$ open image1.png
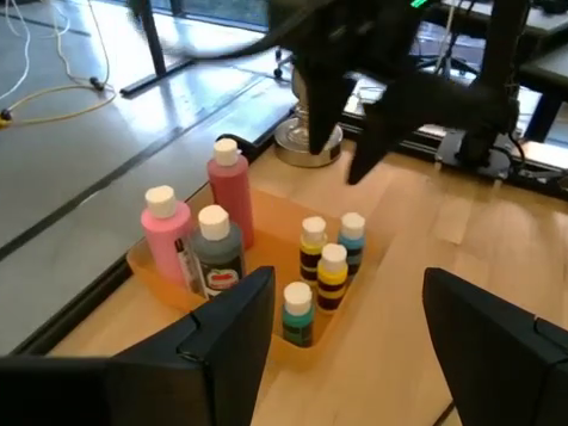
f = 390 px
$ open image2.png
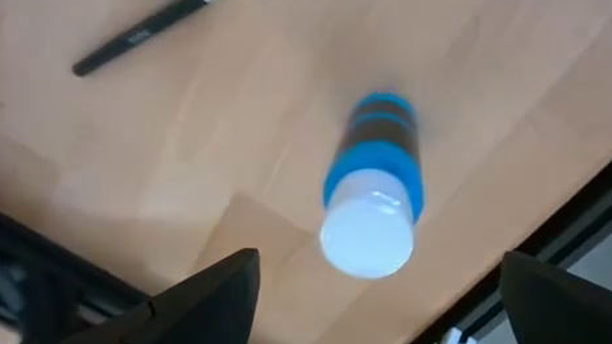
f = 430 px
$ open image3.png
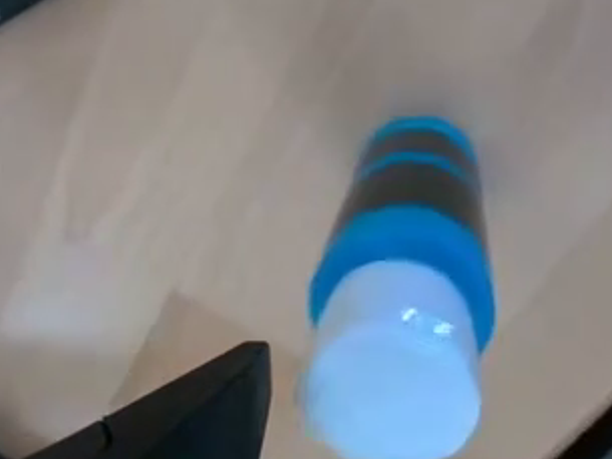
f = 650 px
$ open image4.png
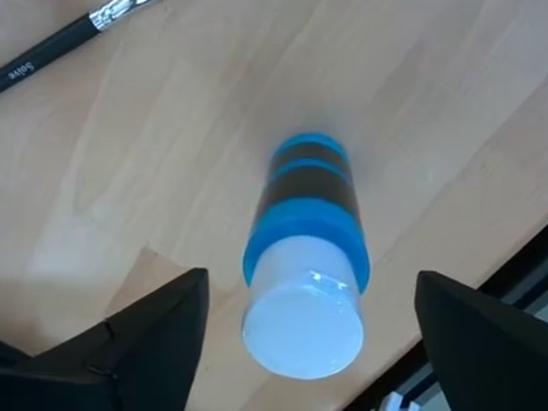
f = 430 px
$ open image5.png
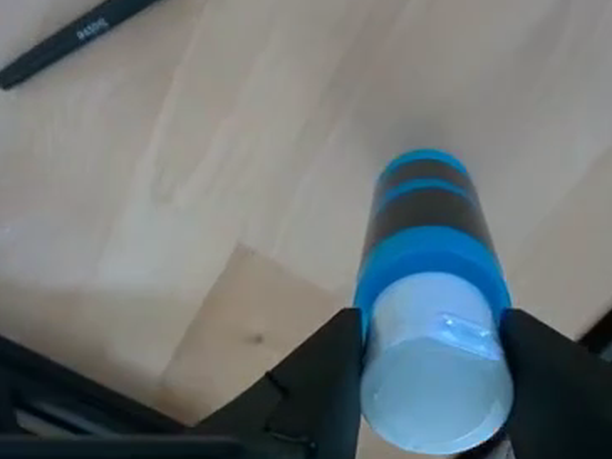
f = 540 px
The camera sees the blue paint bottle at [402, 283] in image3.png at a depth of ten centimetres.
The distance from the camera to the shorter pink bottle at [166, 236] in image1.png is forty centimetres.
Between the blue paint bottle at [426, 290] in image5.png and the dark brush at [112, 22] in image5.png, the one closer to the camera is the blue paint bottle.
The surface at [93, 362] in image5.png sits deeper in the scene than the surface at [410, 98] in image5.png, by eight centimetres.
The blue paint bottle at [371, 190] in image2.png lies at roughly twelve centimetres from the camera.
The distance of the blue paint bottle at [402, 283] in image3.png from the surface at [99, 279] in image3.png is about fourteen centimetres.
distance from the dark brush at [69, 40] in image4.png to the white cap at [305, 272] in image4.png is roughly thirteen centimetres
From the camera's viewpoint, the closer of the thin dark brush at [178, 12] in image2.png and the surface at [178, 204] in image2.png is the thin dark brush at [178, 12] in image2.png.
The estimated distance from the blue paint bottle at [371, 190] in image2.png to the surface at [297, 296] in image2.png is seventeen centimetres.
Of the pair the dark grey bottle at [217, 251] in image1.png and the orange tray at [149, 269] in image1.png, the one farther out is the orange tray.
